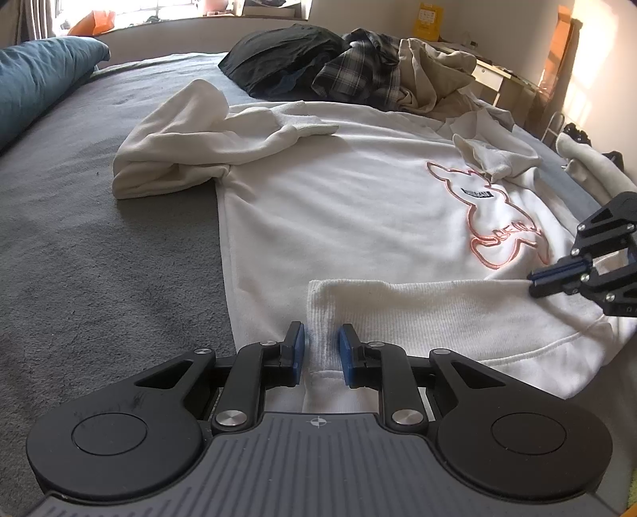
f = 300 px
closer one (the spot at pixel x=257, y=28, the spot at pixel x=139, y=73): The spot at pixel x=139, y=73
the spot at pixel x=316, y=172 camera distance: 26.4 cm
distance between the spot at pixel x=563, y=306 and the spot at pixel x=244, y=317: 24.9 cm
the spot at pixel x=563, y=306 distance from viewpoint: 18.9 cm
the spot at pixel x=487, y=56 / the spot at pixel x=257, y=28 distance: 152.4 cm
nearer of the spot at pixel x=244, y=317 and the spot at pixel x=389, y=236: The spot at pixel x=244, y=317
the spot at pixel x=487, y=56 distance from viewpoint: 146.4 cm
